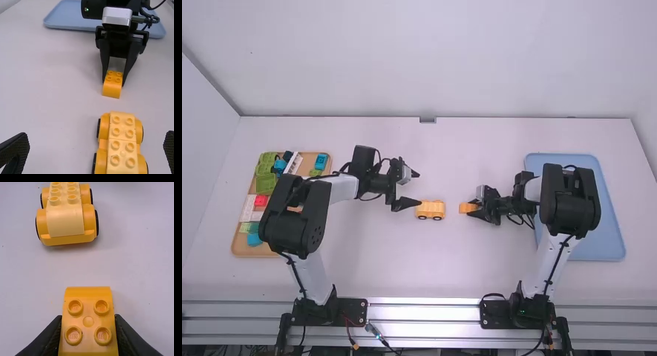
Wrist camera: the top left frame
From the viewpoint of this photo, the car at pixel (122,145) is 158 mm away.
The sideways and vertical offset from the gripper's axis to the car at pixel (122,145) is 29 mm right and 54 mm down.
